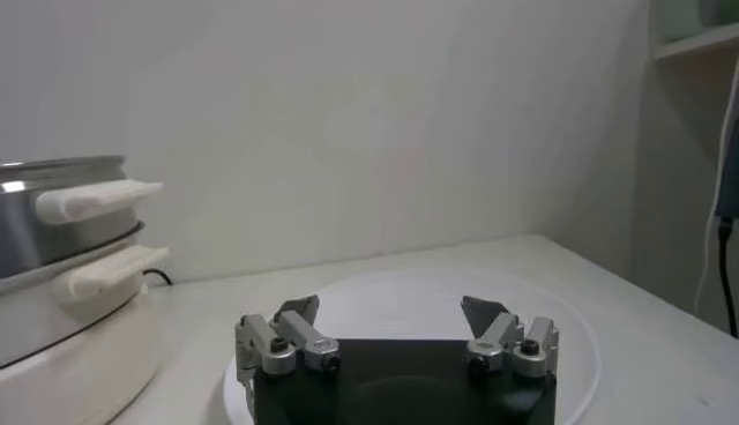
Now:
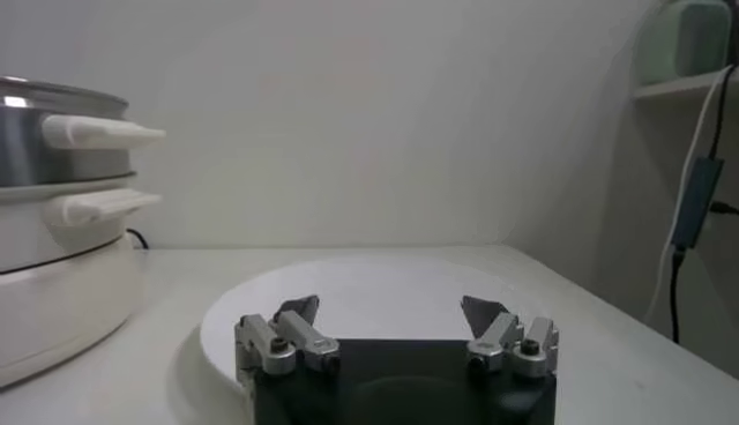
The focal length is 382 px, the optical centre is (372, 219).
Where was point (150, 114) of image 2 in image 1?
[155, 152]
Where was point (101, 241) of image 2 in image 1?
[116, 304]
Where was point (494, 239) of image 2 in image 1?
[520, 230]
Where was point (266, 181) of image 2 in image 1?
[277, 203]
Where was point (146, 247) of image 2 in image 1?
[169, 283]
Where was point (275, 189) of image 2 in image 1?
[288, 210]
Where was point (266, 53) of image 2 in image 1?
[259, 74]
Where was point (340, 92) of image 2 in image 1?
[340, 102]
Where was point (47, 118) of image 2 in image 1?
[39, 198]
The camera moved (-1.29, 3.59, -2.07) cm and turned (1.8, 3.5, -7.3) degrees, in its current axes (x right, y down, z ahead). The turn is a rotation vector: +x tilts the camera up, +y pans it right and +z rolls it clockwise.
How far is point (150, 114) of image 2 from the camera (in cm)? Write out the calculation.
Match in image 1: (155, 152)
Lens distortion: small
Corrected for the turn = (155, 152) rotated by (-1.8, -3.5, 7.3) degrees = (135, 133)
Disparity in y = 133 - 114 = 19 px
Pixels from centre = 133 - 219 = -86 px
Depth = (focal length · move down - pixels from centre · move ahead) / disparity = (382 · 3.59 - (-86) · (-2.07)) / 19 = (1371.38 - 178.02) / 19 = 1193.36 / 19 = 62.8 cm
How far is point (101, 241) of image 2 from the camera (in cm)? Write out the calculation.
Match in image 1: (116, 304)
Lens distortion: small
Corrected for the turn = (116, 304) rotated by (-1.8, -3.5, 7.3) degrees = (69, 284)
Disparity in y = 284 - 241 = 43 px
Pixels from centre = 284 - 219 = 65 px
Depth = (focal length · move down - pixels from centre · move ahead) / disparity = (382 · 3.59 - 65 · (-2.07)) / 43 = (1371.38 - (-134.55)) / 43 = 1505.93 / 43 = 35.0 cm
